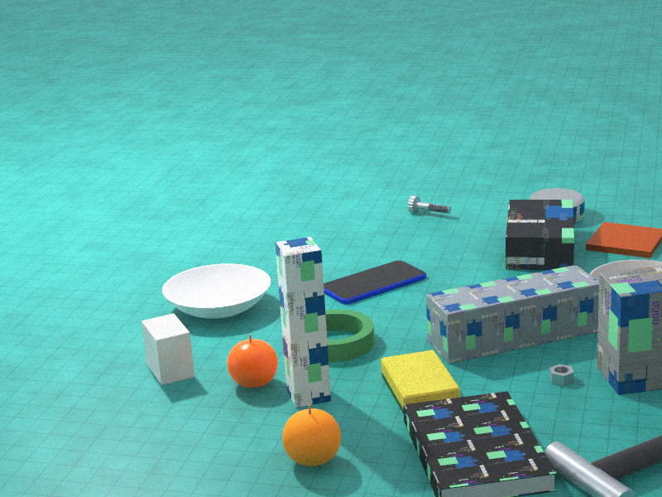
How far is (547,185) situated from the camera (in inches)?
83.00

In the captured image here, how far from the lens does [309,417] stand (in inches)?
52.18

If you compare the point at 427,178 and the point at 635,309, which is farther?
the point at 427,178

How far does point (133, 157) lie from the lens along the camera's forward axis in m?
2.38

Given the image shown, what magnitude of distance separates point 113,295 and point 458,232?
1.744ft

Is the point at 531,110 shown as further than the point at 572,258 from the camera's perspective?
Yes

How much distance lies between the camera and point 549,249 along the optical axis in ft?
5.82

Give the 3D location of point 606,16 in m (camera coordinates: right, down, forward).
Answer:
(0.713, -0.600, 3.275)

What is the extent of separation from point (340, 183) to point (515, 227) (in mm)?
453

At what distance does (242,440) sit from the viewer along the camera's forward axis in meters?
1.40

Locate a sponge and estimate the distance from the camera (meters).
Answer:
[418, 378], 1.458 meters

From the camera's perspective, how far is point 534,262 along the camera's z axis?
5.852 ft

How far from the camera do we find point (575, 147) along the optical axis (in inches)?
90.03

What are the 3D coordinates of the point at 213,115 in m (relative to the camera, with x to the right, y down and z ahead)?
(-0.242, -0.274, 2.618)

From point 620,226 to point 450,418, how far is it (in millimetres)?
640

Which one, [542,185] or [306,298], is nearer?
[306,298]

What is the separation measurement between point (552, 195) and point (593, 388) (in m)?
0.56

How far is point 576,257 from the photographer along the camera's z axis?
5.981 ft

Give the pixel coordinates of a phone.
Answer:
(373, 282)
